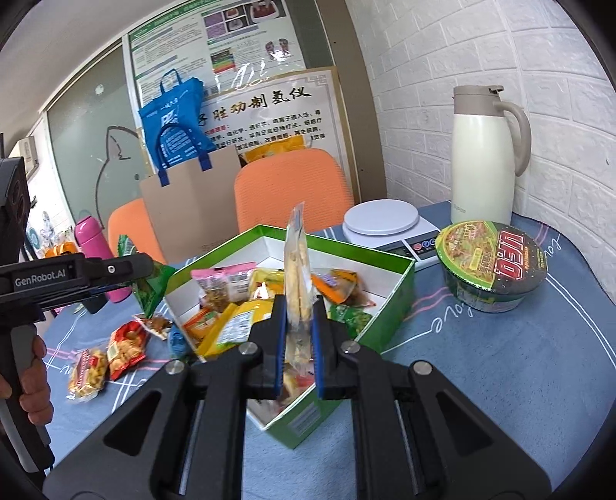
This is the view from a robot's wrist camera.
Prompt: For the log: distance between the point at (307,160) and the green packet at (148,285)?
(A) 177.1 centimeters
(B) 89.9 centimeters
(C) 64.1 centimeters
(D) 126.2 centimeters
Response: (C) 64.1 centimeters

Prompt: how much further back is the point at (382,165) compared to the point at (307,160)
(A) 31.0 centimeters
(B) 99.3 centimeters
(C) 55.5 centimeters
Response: (A) 31.0 centimeters

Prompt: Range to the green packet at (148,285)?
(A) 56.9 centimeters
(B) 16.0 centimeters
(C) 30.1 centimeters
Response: (B) 16.0 centimeters

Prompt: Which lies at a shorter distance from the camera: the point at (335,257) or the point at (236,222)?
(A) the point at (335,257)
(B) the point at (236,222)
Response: (A) the point at (335,257)

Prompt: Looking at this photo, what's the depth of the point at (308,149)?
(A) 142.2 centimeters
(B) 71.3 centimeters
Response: (B) 71.3 centimeters

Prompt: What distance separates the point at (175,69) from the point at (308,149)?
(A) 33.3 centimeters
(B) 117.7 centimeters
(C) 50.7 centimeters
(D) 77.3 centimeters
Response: (D) 77.3 centimeters

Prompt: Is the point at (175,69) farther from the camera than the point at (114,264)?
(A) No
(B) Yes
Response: (B) Yes

